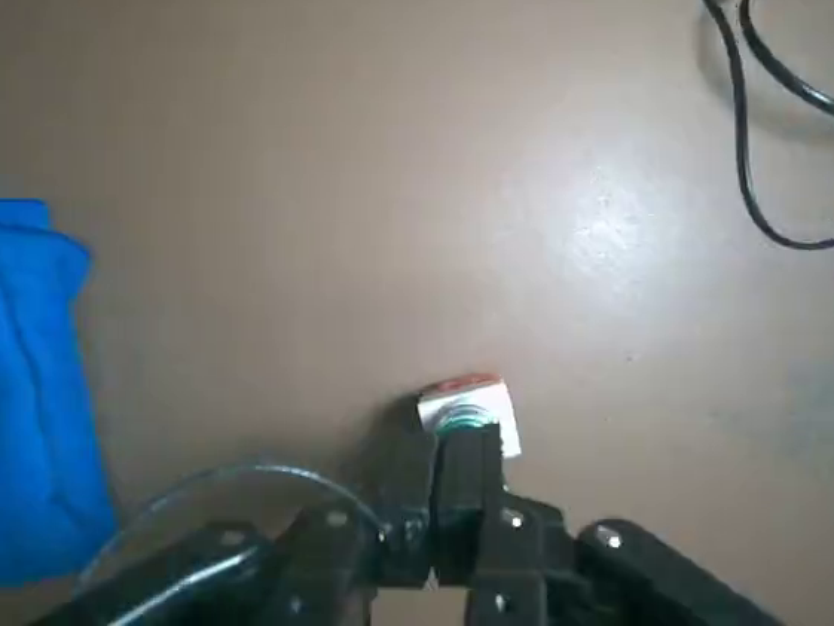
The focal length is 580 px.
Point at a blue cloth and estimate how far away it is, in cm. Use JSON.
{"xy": [54, 495], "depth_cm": 25.5}
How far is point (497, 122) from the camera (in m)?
0.275
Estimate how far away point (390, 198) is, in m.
0.276
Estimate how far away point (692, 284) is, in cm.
27.9
